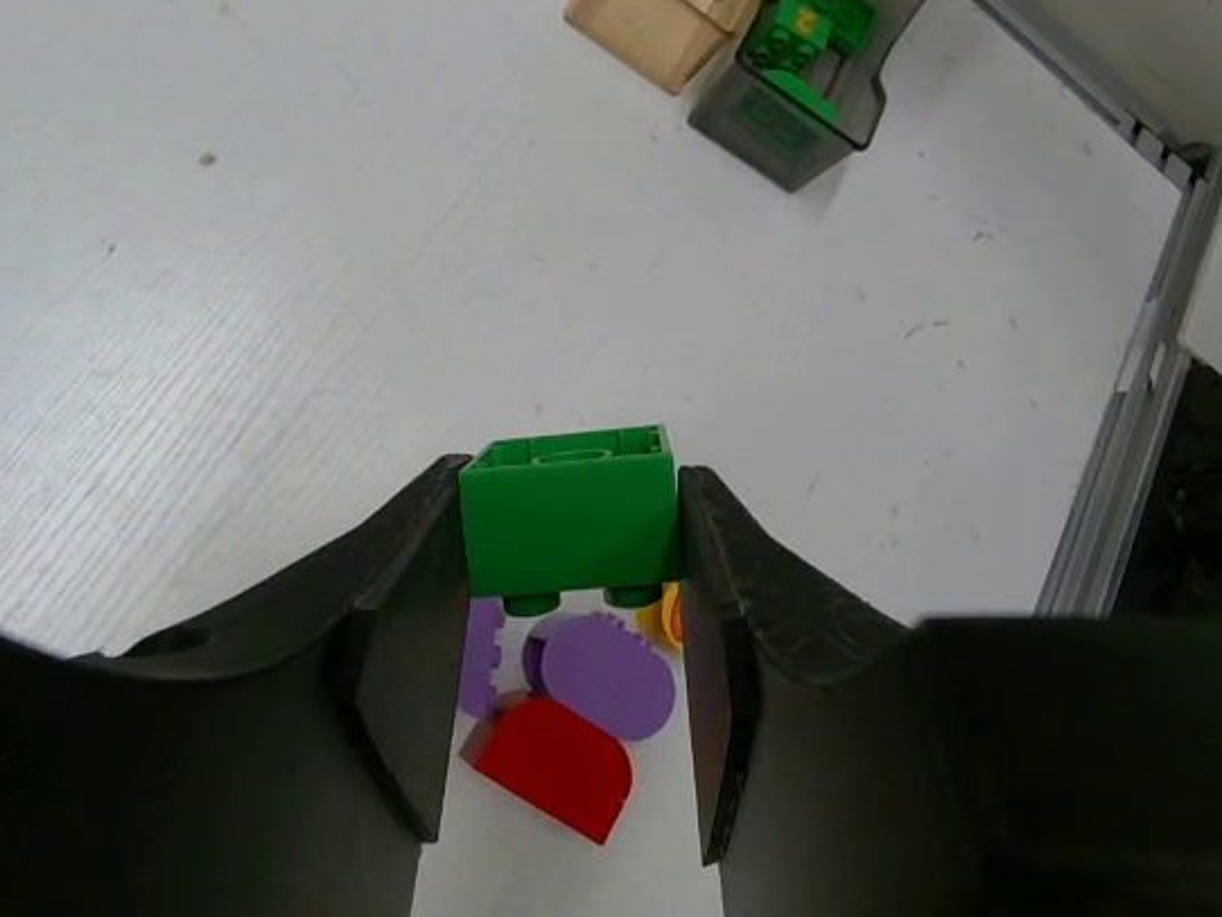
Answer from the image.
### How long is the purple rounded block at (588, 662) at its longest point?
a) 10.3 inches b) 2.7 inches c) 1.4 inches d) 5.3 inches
b

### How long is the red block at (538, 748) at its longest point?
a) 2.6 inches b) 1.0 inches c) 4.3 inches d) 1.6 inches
a

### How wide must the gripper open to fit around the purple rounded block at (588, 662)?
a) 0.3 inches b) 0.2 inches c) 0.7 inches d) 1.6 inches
d

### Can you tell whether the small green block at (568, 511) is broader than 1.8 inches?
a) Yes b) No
b

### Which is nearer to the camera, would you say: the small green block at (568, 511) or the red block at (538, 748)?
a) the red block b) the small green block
b

